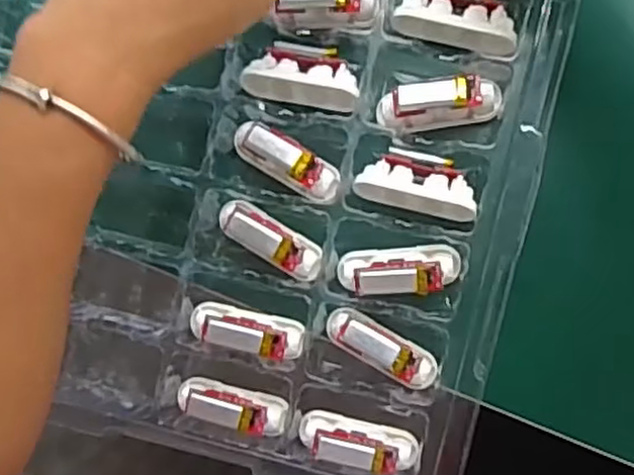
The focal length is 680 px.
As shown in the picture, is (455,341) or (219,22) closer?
(219,22)

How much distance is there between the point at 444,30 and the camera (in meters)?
0.354

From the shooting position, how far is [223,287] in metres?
0.381

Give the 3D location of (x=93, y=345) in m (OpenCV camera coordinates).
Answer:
(-0.129, 0.063, 0.394)

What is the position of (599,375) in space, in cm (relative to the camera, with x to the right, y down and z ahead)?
(15.9, 7.8, 37.2)

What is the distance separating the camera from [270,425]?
35.7 cm

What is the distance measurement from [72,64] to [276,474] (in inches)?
8.37

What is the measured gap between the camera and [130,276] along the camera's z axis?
0.389 meters

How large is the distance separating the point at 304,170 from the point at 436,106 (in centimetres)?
7.3

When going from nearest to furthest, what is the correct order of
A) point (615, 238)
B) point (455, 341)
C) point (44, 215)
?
point (44, 215)
point (455, 341)
point (615, 238)

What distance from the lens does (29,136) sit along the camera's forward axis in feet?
0.883

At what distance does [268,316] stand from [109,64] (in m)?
0.149

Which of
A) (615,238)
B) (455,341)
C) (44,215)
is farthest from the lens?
(615,238)

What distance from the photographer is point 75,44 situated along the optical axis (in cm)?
27.6

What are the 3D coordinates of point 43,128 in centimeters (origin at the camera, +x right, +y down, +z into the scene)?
(-10.6, -4.1, 27.2)

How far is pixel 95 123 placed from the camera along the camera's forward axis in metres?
0.281

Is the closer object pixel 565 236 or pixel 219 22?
pixel 219 22

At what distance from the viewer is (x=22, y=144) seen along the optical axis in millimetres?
268

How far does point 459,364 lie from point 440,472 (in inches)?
2.13

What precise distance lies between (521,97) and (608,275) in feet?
0.391

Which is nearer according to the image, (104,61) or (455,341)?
(104,61)

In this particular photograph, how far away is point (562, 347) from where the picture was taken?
0.383 m

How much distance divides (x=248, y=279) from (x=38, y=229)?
11.5 cm
